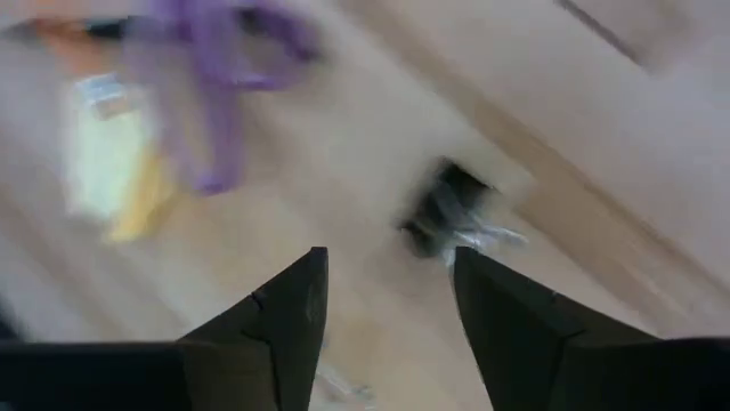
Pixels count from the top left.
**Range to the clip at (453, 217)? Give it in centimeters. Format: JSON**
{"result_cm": 14.3}

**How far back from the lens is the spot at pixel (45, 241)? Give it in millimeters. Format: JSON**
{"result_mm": 261}

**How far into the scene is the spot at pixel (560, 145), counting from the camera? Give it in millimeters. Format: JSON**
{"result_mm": 124}

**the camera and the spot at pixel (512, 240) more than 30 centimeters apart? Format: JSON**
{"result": false}

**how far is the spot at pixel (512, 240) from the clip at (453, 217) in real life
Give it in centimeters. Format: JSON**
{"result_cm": 2.3}

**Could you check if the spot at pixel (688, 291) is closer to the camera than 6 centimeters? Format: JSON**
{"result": false}

